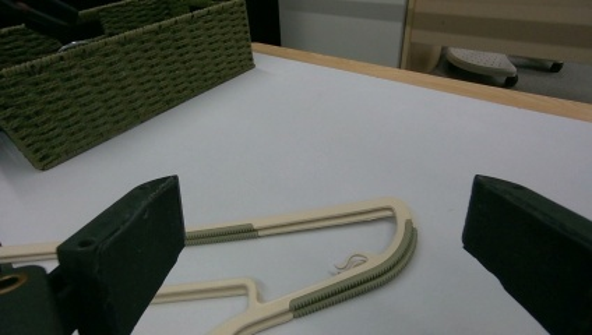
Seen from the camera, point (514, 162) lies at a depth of 308 mm.
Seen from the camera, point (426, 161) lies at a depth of 323 mm.
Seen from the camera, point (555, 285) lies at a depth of 67 mm.
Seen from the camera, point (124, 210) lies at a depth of 71 mm.
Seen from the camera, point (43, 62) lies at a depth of 336 mm.
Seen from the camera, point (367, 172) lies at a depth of 319 mm.
